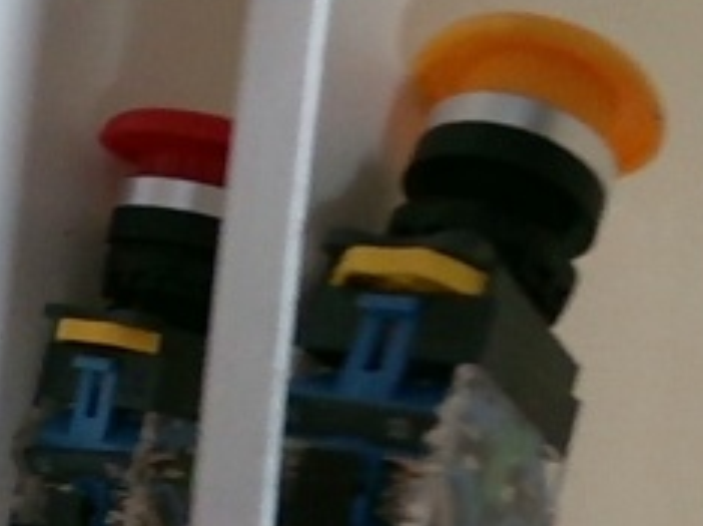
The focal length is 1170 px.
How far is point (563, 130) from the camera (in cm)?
16.3
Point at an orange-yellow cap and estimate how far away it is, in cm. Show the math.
Location: (533, 55)
Endpoints: (429, 40), (662, 120)
Apparent size = sqrt((662 - 429)^2 + (120 - 40)^2) = 246 px
Physical size: about 3.7 cm
Depth = focal length * physical size / apparent size = 1170 * 3.7 / 246 = 17.6 cm
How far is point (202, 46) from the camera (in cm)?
21.9
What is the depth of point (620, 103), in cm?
17.0
